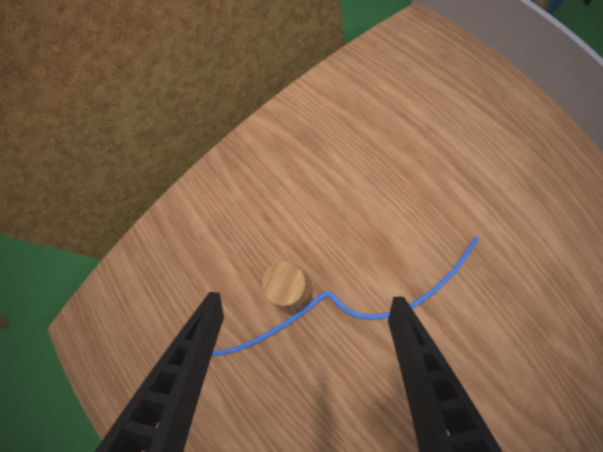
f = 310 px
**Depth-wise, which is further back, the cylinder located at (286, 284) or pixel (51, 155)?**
Pixel (51, 155).

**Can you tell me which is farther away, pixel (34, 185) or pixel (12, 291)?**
The farther one is pixel (12, 291).

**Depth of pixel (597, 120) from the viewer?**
Approximately 31 cm.

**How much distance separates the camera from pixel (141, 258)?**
Maybe 44 cm.

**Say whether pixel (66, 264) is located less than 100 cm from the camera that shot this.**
no

